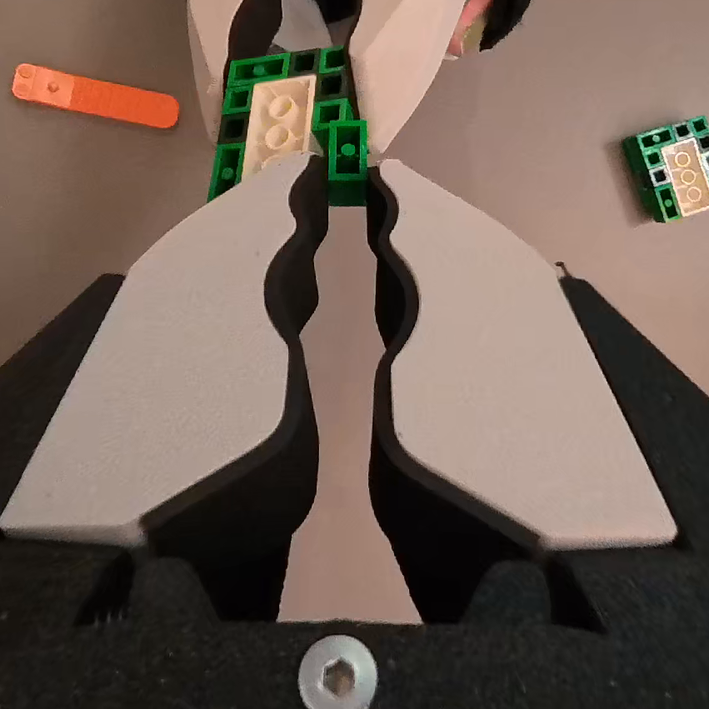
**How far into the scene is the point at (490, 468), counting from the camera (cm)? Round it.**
7 cm

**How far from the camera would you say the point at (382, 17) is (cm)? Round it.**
14 cm

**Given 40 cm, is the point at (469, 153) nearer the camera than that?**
yes

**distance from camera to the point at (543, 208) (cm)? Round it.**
30 cm

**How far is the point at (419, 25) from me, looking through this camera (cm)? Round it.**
14 cm

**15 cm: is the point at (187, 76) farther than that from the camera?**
yes

